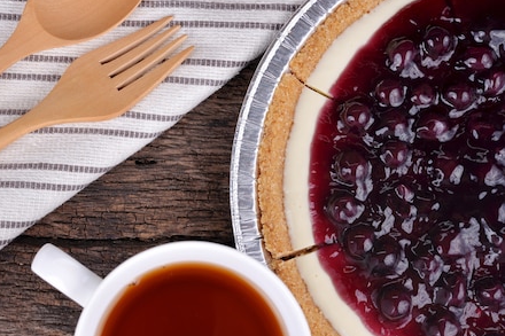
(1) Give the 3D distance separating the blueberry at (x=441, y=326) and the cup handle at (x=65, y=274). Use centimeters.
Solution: They're about 14.6 cm apart.
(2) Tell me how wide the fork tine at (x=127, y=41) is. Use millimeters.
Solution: Approximately 6 mm.
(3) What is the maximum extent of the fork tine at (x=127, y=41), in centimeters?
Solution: I'd put the fork tine at (x=127, y=41) at 3.7 cm.
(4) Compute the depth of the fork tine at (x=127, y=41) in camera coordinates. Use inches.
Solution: Roughly 17.2 in.
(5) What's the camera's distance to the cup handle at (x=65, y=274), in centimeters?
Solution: About 40.2 cm from the camera.
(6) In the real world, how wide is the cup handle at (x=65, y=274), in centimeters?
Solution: Approximately 1.3 cm.
